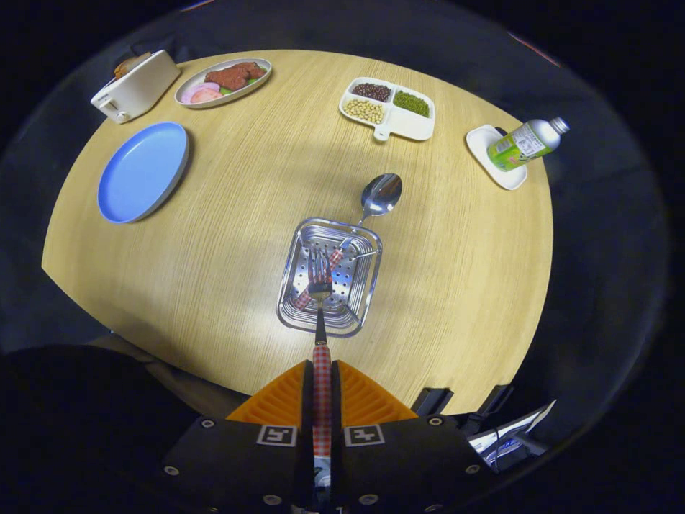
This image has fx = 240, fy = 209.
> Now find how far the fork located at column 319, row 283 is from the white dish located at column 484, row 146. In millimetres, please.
The distance is about 401 millimetres.
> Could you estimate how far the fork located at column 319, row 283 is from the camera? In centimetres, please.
The camera is 21.9 centimetres from the fork located at column 319, row 283.
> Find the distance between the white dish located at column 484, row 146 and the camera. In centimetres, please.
Close to 32.6 centimetres.
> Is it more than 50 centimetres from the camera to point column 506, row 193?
No
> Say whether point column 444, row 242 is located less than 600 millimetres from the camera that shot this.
Yes
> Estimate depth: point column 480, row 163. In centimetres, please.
About 32.7 centimetres from the camera.
